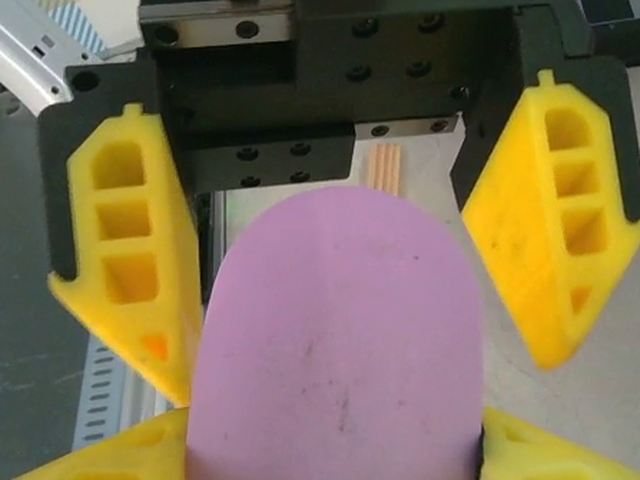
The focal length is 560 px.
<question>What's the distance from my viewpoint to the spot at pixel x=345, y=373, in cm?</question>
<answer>Depth: 7.6 cm.</answer>
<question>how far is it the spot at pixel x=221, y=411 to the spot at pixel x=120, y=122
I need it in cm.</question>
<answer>7.2 cm or so.</answer>
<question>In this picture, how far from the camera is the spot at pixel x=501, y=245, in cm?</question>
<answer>Depth: 14.6 cm.</answer>
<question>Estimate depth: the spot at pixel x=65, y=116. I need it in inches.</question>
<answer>The spot at pixel x=65, y=116 sits about 4.8 in away.</answer>
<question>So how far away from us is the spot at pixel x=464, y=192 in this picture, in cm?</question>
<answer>Close to 16.7 cm.</answer>
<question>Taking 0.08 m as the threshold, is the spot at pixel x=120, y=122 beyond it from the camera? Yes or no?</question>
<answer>Yes</answer>
